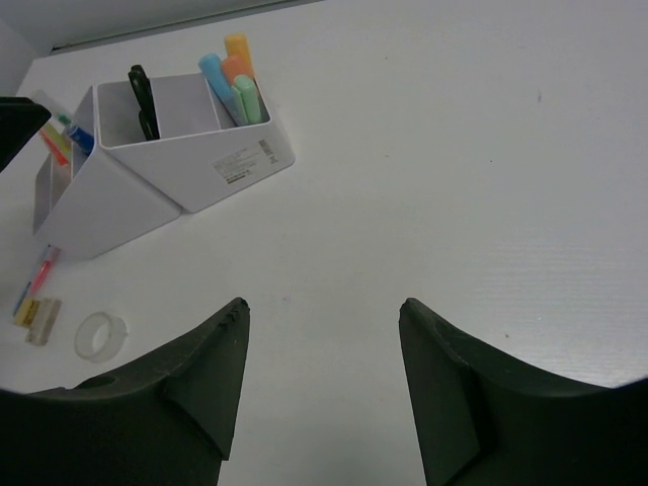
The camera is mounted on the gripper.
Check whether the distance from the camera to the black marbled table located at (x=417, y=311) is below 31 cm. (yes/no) Black marbled table not found
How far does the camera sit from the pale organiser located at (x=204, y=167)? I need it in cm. 41.0 cm
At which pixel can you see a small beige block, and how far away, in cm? (x=44, y=319), 45.7 cm
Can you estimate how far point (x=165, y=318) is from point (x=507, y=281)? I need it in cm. 33.9 cm
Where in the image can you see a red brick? Not visible
